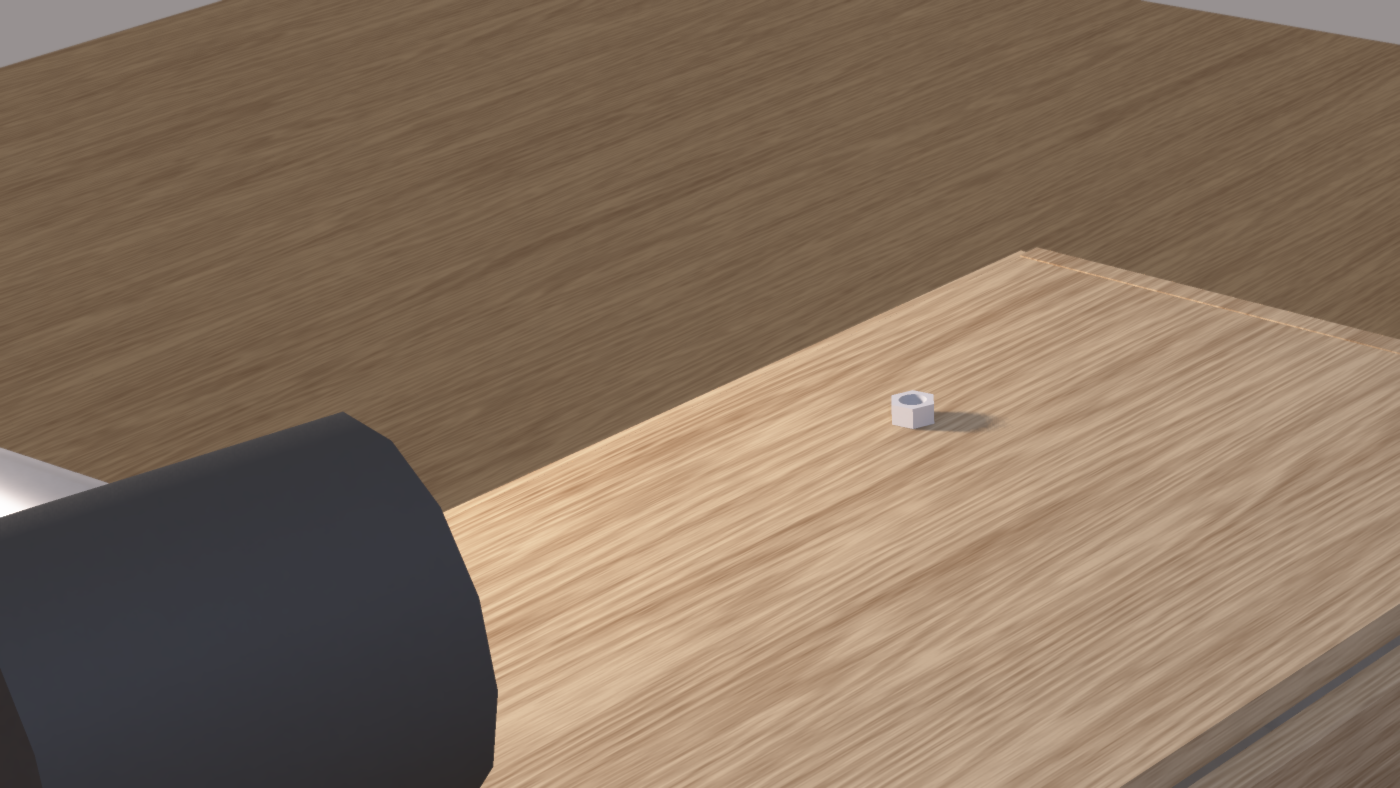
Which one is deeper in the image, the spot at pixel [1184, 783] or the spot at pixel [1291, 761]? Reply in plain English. The spot at pixel [1184, 783], I'd say.
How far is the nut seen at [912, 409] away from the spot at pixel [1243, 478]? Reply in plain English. About 10.4 cm.
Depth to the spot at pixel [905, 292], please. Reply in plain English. I'd say 469.8 cm.
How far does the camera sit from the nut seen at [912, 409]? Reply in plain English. The depth is 93.9 cm.
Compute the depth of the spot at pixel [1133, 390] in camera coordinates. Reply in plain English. I'd say 96.1 cm.
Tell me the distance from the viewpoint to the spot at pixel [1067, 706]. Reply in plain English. Approximately 77.8 cm.
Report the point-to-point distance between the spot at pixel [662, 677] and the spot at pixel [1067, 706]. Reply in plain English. Best guess: 10.5 cm.
